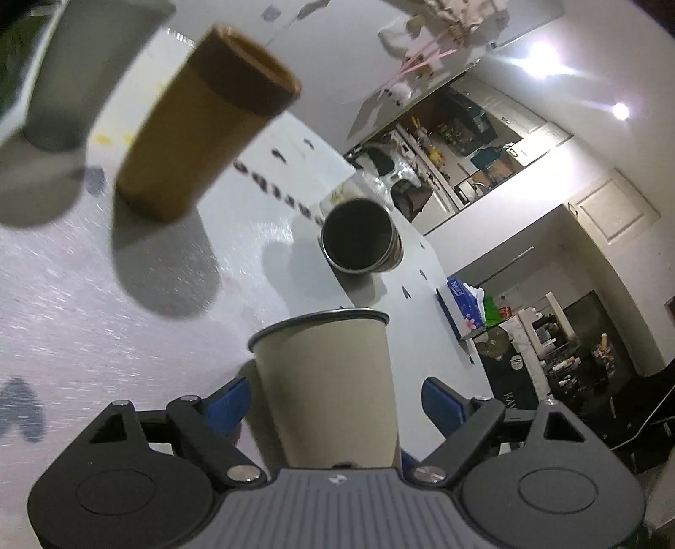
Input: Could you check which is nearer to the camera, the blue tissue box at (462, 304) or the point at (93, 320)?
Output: The point at (93, 320)
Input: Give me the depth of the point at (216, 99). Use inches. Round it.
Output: About 5 inches
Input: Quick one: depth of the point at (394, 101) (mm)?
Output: About 1015 millimeters
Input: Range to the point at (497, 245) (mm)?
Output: About 1705 millimeters
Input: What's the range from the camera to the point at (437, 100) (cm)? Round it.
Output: About 271 centimeters
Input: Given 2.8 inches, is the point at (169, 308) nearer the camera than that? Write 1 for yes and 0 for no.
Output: 0
